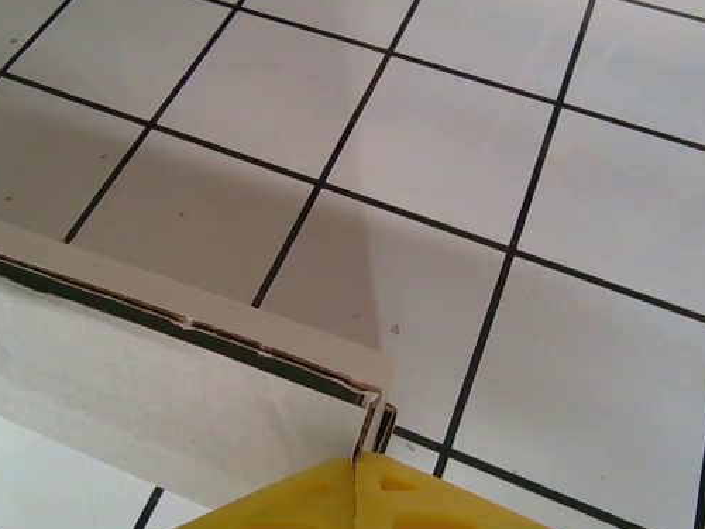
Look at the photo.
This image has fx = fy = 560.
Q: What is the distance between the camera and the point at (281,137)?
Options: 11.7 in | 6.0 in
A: 11.7 in
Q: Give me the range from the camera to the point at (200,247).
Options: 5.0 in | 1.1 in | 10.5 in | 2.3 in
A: 10.5 in
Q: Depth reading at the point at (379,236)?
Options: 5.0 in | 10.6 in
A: 10.6 in
